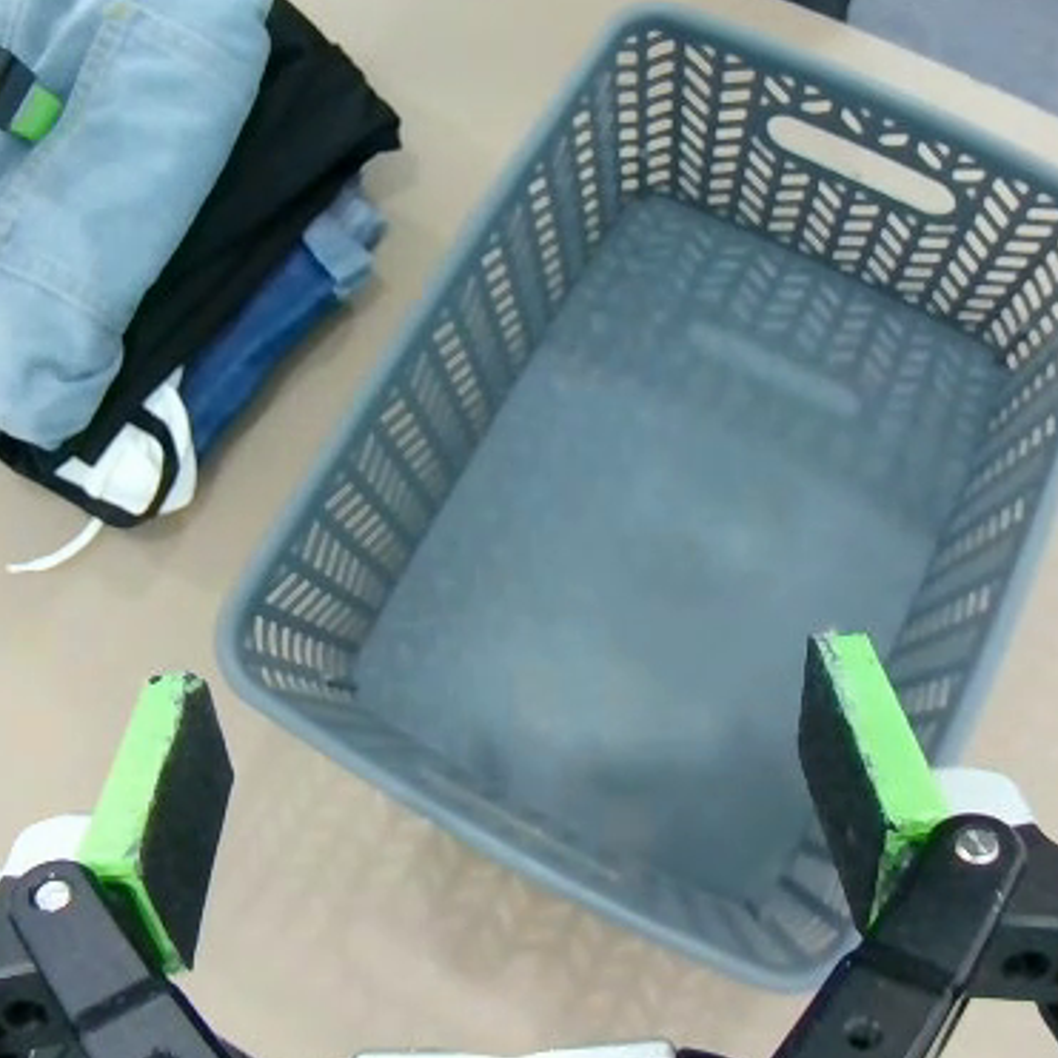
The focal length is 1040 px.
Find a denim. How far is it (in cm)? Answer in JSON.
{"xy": [9, 255], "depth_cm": 38.8}
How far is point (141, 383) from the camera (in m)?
0.423
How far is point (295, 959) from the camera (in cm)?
38.5
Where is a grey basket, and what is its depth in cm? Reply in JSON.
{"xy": [720, 403], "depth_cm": 46.1}
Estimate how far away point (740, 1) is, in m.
0.550
